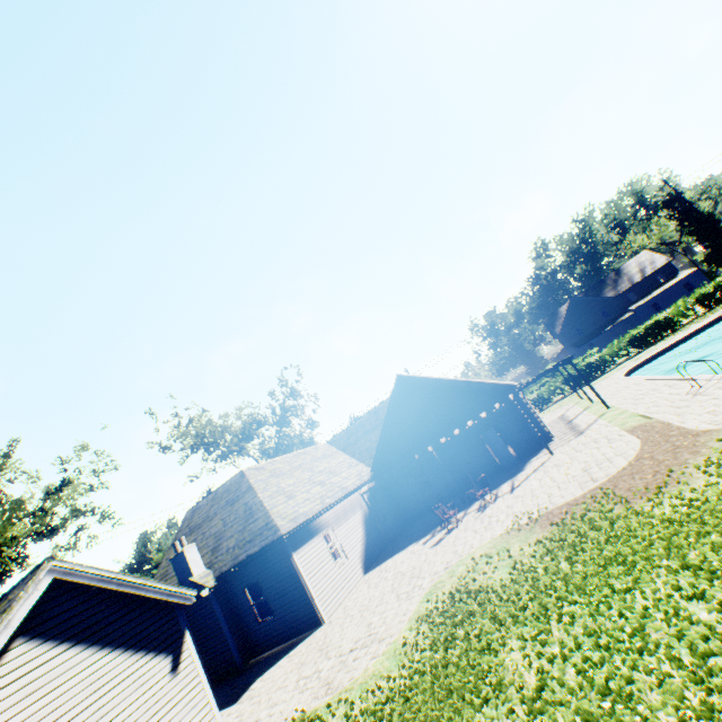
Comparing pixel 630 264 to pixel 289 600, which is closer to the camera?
pixel 289 600

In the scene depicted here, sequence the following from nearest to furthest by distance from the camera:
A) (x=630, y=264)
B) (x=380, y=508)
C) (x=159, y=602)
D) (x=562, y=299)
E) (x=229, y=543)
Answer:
(x=159, y=602)
(x=229, y=543)
(x=380, y=508)
(x=630, y=264)
(x=562, y=299)

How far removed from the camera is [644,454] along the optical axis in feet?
33.8

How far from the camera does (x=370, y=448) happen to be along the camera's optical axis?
2553 cm

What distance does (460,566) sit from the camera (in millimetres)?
10625

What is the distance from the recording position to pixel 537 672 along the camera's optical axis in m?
5.18

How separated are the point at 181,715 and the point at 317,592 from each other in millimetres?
5949

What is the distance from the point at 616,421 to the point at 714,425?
645cm

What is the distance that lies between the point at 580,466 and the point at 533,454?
688 cm

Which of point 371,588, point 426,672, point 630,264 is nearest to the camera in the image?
point 426,672

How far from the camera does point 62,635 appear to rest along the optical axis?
308 inches

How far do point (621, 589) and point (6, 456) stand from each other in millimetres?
27802

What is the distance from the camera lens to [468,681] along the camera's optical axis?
5.83 metres

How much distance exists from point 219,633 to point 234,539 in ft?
11.2

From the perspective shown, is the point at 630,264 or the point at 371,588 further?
the point at 630,264

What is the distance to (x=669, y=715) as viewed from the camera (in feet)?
12.0

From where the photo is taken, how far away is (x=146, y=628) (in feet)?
29.7

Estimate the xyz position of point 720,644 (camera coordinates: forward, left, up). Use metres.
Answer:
(4.00, -3.98, -3.14)

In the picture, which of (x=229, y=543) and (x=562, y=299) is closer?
(x=229, y=543)

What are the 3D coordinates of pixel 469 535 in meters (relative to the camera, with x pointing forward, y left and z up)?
(12.85, -3.88, -6.20)

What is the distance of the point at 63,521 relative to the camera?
25547 millimetres

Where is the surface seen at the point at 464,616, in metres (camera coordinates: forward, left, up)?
(7.83, -2.24, -5.54)

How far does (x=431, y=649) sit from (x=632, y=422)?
11.8m
